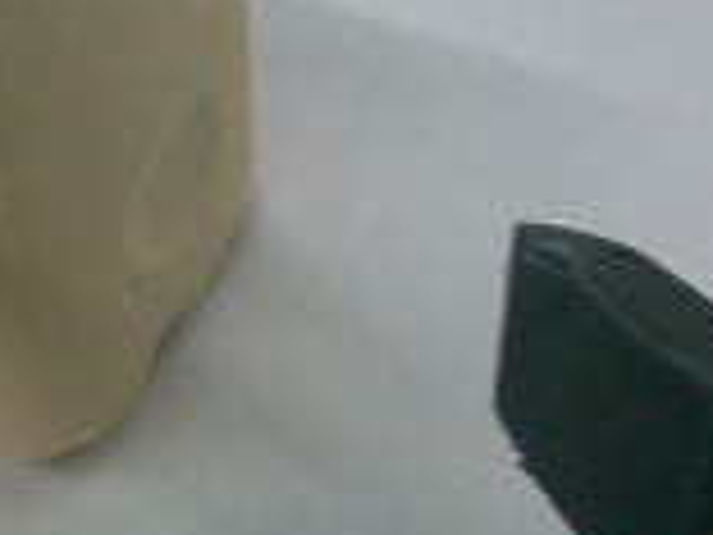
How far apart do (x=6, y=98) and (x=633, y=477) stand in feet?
0.22

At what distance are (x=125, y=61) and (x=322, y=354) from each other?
0.08 m

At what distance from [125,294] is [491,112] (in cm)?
10.1

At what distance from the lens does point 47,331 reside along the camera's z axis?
133 millimetres

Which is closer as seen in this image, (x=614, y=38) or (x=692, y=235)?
(x=692, y=235)

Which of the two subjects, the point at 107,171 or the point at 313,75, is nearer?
the point at 107,171

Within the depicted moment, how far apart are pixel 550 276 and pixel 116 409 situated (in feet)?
0.30

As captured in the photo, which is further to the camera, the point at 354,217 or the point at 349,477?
the point at 354,217

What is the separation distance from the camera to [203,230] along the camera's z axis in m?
0.17

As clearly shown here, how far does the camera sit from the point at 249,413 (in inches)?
6.97

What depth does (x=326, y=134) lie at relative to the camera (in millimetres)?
213

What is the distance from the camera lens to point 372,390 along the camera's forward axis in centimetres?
18.1

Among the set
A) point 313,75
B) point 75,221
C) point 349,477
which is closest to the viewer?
point 75,221

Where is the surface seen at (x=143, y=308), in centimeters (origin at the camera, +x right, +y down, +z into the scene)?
(-3.4, 0.7, 15.5)

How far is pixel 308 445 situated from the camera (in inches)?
6.87

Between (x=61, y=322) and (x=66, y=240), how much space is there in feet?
0.05

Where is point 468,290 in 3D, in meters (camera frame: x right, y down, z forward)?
(0.019, 0.004, 0.193)

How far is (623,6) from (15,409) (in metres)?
0.16

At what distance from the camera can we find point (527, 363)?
0.329 ft

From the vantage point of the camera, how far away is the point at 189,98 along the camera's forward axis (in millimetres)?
143

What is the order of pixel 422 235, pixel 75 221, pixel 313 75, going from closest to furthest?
pixel 75 221 → pixel 422 235 → pixel 313 75

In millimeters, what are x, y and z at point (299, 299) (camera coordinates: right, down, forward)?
(-11, 6, 190)

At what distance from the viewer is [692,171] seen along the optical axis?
210mm
